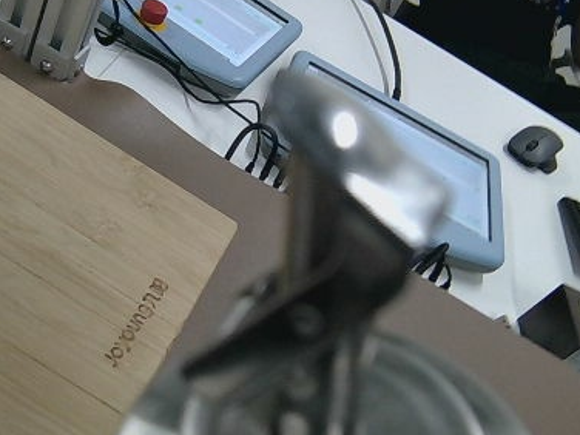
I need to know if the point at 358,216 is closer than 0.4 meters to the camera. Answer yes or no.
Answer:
Yes
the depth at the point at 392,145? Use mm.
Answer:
Approximately 170 millimeters
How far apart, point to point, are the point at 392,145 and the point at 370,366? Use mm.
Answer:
Approximately 65 millimeters
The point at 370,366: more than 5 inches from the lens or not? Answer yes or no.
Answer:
Yes
